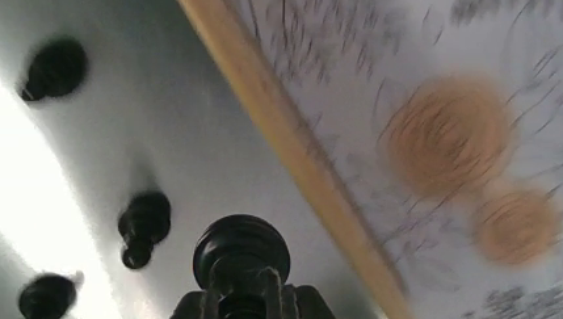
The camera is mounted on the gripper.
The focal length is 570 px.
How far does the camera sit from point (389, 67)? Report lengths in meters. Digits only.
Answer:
0.167
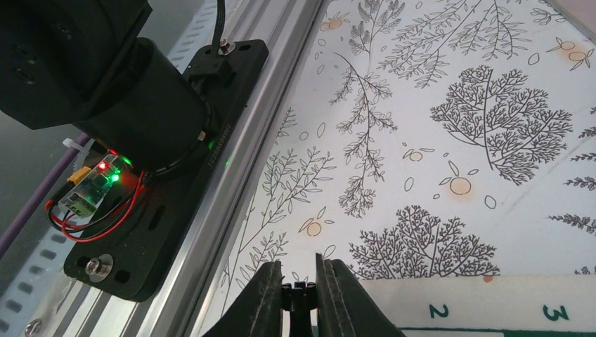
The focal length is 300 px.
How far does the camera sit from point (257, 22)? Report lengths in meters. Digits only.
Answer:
0.270
